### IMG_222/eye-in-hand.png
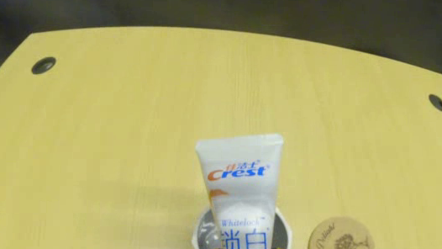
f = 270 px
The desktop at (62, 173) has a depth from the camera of 308 mm.
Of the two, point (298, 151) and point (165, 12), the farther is point (165, 12).
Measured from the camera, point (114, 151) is 339 mm away.
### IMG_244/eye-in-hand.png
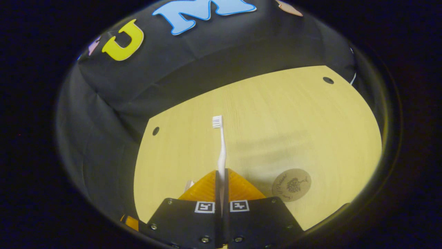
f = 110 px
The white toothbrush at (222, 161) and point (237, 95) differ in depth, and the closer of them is the white toothbrush at (222, 161).
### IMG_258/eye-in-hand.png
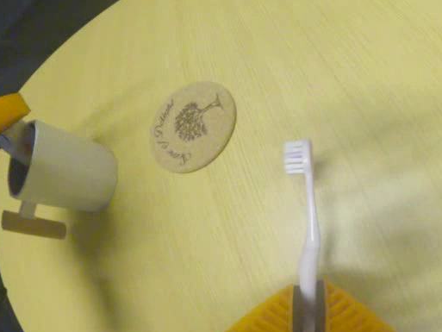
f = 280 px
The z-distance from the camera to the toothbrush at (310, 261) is 146 mm.
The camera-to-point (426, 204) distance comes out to 159 mm.
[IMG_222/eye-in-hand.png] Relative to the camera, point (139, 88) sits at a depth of 435 mm.
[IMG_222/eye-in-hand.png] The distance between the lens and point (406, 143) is 368 mm.
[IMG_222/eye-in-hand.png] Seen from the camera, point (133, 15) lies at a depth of 622 mm.
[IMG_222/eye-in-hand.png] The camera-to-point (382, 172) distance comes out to 321 mm.
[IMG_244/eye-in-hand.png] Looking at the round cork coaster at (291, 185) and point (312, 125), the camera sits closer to the round cork coaster at (291, 185).
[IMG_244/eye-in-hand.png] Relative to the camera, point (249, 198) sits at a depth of 83 mm.
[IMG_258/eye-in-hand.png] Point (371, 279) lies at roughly 163 mm from the camera.
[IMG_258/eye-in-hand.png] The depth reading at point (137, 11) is 419 mm.
